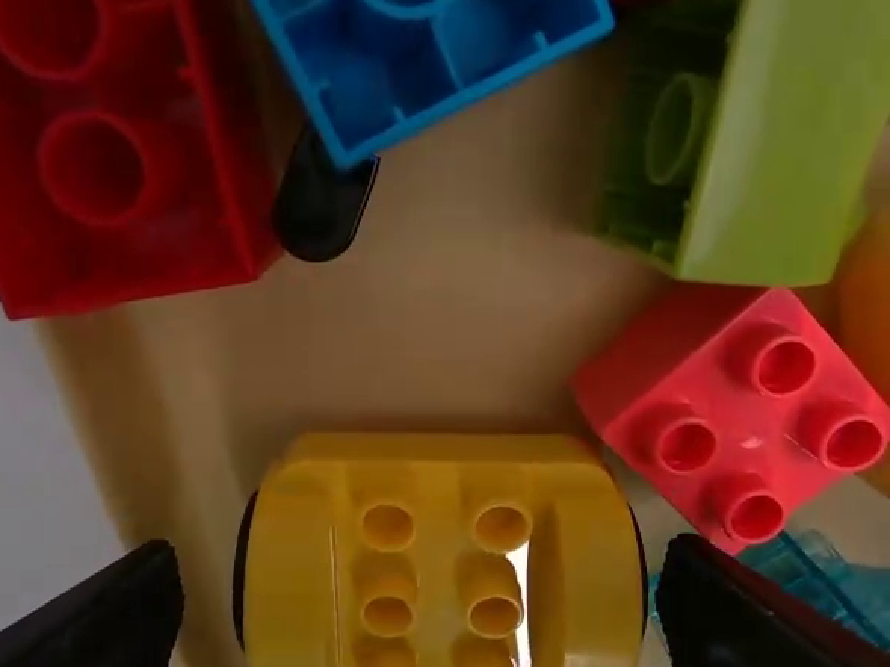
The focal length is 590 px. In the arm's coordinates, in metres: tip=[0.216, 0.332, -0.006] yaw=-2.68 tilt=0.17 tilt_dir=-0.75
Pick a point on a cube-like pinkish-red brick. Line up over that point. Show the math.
Cube-like pinkish-red brick: pixel (753, 418)
Going straight down, the gripper lands at: (422, 570)
Error right in the image ≈ 0.047 m
Error up in the image ≈ 0.028 m
Image right, in the arm's axes = (cos(yaw), sin(yaw)) = (cos(-2.68), sin(-2.68)) = (-0.895, -0.445)
Image up, in the arm's axes = (-sin(yaw), cos(yaw)) = (0.445, -0.895)
Move = error right × image right + error up × image up = 0.047 × (-0.895, -0.445) + 0.028 × (0.445, -0.895) = (-0.030, -0.046) m
Target = tip + move = (0.216, 0.332) + (-0.030, -0.046) = (0.186, 0.286) m
Length of the move = √((-0.030)² + (-0.046)²) = 0.055 m
Lined up before the move (within 0.02 m)? 0.055 ≥ 0.02, so no
